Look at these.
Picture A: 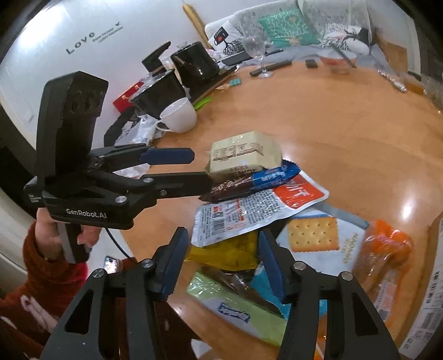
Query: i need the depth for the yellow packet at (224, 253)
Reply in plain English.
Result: 0.154 metres or so.
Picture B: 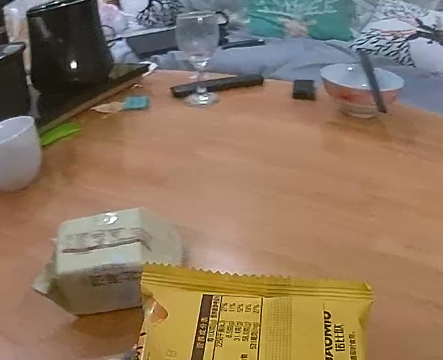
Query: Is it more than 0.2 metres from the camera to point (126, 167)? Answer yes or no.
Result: yes
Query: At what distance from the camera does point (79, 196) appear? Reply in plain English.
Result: The camera is 0.403 metres from point (79, 196).
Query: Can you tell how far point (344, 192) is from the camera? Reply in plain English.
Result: 0.381 metres.
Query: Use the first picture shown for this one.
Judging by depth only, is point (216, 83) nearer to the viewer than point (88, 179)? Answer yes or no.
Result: no
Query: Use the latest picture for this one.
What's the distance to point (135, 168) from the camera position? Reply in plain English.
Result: The depth is 0.440 metres.
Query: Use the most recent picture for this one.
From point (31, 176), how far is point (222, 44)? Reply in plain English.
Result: About 1.163 metres apart.
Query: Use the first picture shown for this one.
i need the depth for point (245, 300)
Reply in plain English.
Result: Estimated at 0.129 metres.
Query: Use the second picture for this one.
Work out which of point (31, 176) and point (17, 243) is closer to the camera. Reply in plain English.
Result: point (17, 243)
